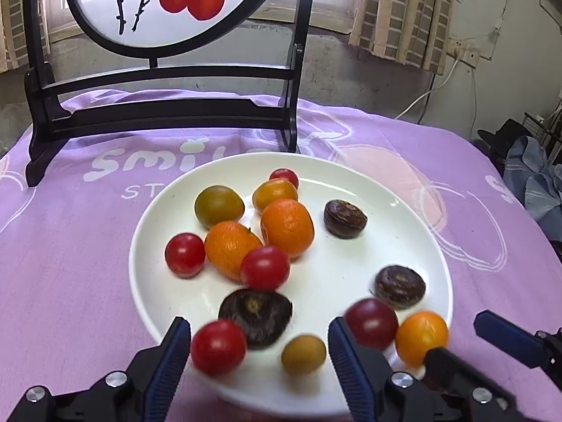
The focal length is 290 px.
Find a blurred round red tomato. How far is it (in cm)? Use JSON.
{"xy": [218, 347], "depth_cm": 14.3}
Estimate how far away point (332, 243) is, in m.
0.26
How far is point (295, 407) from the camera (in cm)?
13.5
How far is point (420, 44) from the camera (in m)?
0.60
